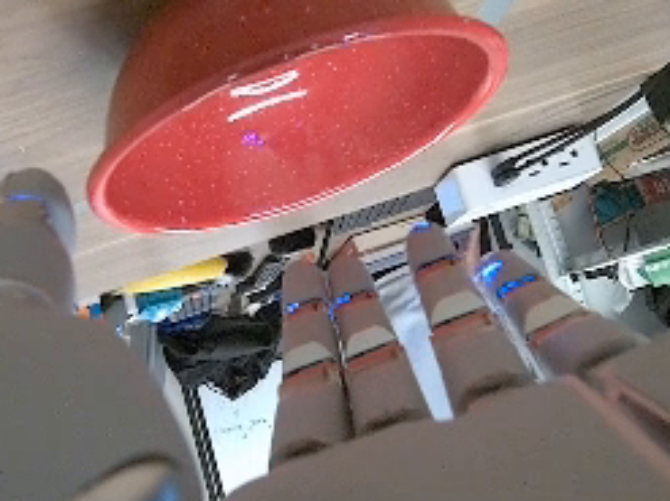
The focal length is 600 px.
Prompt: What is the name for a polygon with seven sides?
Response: Heptagon

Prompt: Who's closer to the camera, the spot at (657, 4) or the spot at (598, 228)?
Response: The spot at (657, 4)

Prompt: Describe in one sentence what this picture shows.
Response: A robotic hand reaches toward a shiny red speckled bowl on a wooden surface, with a cluttered area of cables and assorted items beyond it.

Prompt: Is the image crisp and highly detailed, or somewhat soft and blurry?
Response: Somewhat soft and blurry

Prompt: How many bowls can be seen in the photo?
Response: One

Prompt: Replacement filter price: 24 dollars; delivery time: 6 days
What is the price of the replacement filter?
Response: 24 dollars

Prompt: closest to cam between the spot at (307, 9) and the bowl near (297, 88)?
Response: The spot at (307, 9)

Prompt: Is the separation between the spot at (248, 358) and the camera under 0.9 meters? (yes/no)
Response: No

